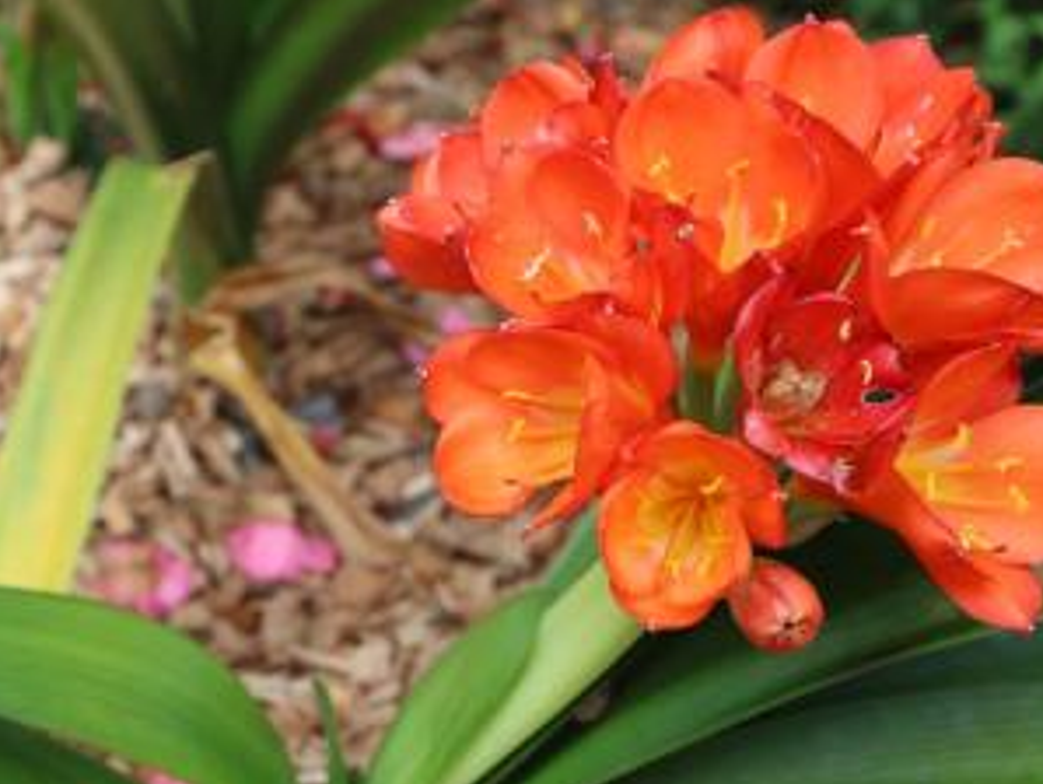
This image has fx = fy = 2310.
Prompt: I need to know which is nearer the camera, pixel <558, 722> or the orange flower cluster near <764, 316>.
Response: Going with the orange flower cluster near <764, 316>.

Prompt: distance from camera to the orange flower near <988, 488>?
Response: Roughly 53.7 cm from the viewpoint.

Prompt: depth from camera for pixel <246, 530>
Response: Roughly 95.0 cm from the viewpoint.

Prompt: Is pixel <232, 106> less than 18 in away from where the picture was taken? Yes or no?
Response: No

